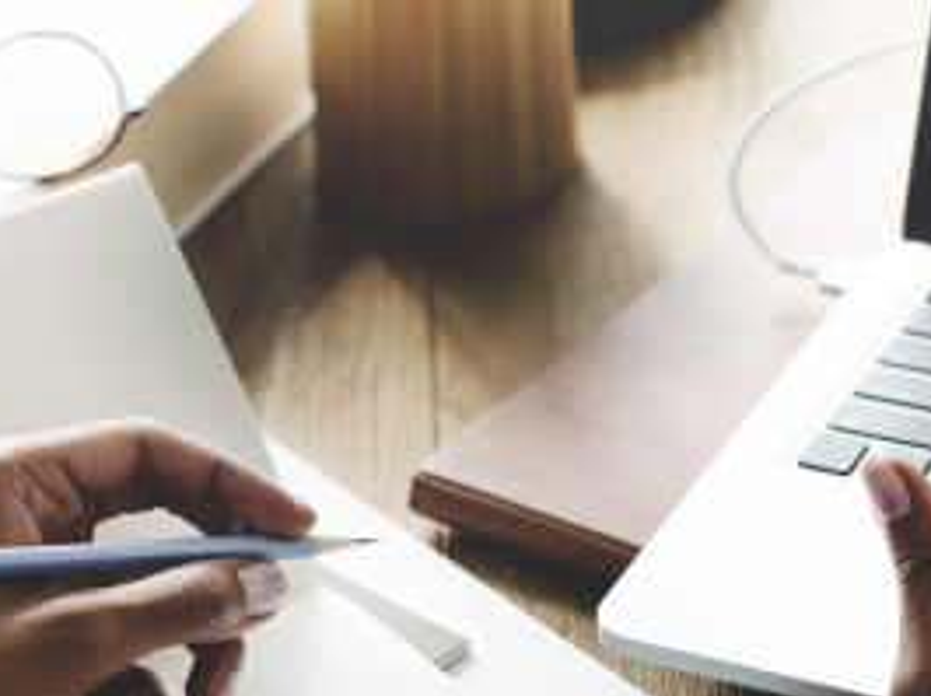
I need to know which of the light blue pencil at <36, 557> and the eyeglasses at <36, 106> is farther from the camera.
Of the two, the light blue pencil at <36, 557> and the eyeglasses at <36, 106>, the farther is the eyeglasses.
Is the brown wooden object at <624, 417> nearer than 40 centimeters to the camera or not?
No
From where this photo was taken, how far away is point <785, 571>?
The range from the camera to point <785, 571> is 60.1 centimeters.
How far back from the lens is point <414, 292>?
The camera sees point <414, 292> at a depth of 80.4 centimeters.
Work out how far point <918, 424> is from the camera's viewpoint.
In camera coordinates, point <918, 424> has a depth of 64.6 centimeters.
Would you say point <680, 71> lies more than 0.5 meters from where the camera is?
Yes
